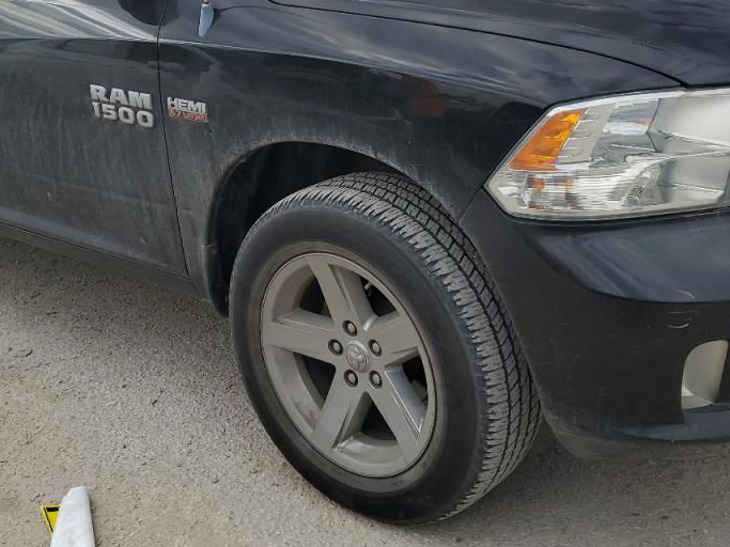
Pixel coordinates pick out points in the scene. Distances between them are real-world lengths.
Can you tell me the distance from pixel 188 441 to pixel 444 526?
0.85 m

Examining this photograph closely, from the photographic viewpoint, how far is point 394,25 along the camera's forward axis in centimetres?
234

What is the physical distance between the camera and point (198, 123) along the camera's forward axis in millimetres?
2740

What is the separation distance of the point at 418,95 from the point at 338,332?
2.11 ft

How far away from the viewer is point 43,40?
3081 millimetres

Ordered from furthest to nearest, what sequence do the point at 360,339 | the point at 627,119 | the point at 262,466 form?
the point at 262,466 > the point at 360,339 > the point at 627,119

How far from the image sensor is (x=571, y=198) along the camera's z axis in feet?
6.91

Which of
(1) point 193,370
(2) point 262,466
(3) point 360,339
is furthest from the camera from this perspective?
(1) point 193,370

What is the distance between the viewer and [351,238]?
2.42 metres

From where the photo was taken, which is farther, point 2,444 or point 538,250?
point 2,444

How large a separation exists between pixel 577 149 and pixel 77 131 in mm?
1597

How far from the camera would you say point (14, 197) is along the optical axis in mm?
3459

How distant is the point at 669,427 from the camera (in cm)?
223

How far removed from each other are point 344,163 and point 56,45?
0.95m

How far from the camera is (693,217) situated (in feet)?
6.90

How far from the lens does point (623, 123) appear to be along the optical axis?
2060 millimetres

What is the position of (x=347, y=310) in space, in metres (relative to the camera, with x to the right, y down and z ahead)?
(-0.04, 0.08, 2.58)

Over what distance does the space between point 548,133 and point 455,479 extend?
828mm

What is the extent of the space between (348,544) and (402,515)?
16 centimetres

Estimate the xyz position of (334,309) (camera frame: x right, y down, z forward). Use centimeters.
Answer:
(-7, 8, 261)

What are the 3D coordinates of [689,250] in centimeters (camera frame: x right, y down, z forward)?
(60, -4, 207)

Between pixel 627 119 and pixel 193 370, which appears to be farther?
pixel 193 370

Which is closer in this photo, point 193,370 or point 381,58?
point 381,58
